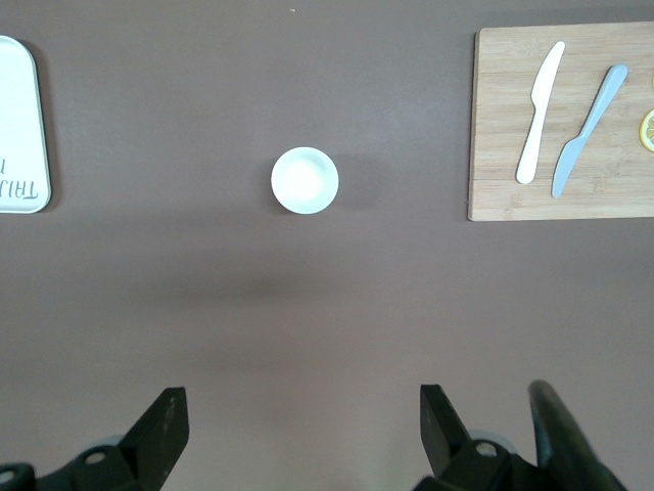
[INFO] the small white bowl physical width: 7.6 cm
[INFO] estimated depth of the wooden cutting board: 51.4 cm
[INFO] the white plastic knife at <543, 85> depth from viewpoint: 48.8 cm
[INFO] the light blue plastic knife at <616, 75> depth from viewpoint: 48.4 cm
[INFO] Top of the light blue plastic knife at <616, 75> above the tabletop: 1.7 cm
